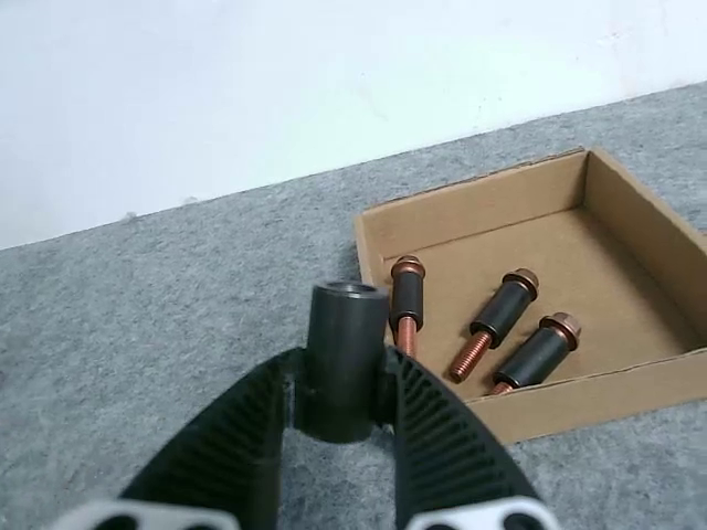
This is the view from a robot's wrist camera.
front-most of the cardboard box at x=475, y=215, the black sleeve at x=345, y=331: the black sleeve
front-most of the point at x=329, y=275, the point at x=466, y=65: the point at x=329, y=275
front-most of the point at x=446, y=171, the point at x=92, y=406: the point at x=92, y=406
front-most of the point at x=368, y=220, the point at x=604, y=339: the point at x=604, y=339
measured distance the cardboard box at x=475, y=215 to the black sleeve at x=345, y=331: 213 mm
